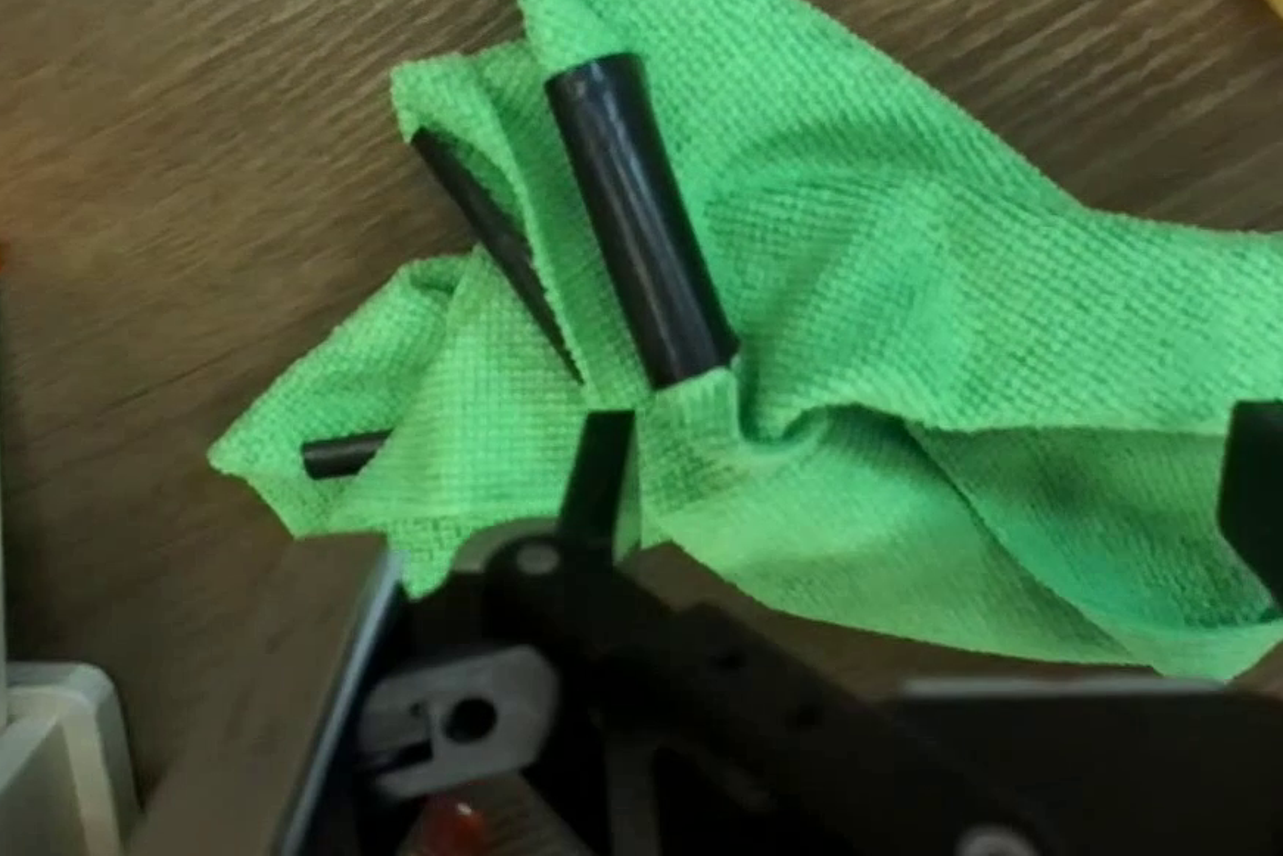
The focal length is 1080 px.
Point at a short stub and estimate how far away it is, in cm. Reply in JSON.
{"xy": [342, 454], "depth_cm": 20.2}
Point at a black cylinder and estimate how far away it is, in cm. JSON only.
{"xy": [642, 224], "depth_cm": 16.3}
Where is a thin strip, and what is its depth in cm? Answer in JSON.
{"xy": [494, 242], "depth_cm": 18.2}
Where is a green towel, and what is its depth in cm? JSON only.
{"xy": [1018, 295], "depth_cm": 17.5}
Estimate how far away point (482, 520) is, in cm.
19.0
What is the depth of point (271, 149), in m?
0.199
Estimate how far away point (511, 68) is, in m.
0.180
